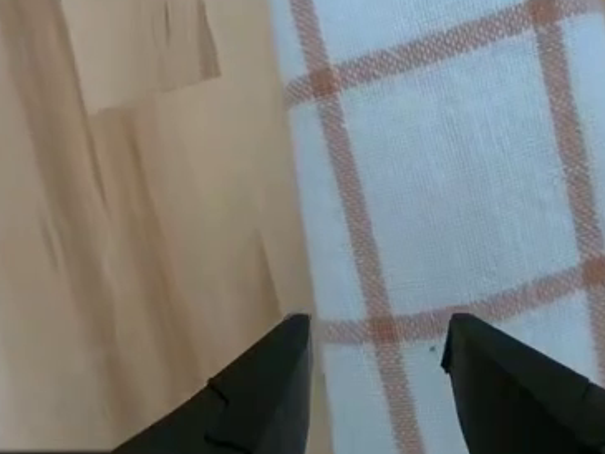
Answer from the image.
I want to know how far the roll @ (469, 164) is from the camera. Answer in inches. Roughly 6.1 inches
What distance is the surface at (12, 234) from the camera at (inches)? Roughly 6.9 inches
What's the distance from my viewpoint to the surface at (121, 357) (inches)? Roughly 6.5 inches
How far away does the surface at (294, 219) sit from the point where this was shot (inches)? Roughly 6.4 inches
Could you work out the distance between the surface at (536, 426) and the roll @ (469, 164) (inches)? Roughly 3.9 inches
From where this photo was taken, how far away is the surface at (536, 426) (inches)? Roughly 2.6 inches
Work out how far the surface at (242, 260) is from the camera's viewpoint. Answer in inches. Roughly 6.4 inches
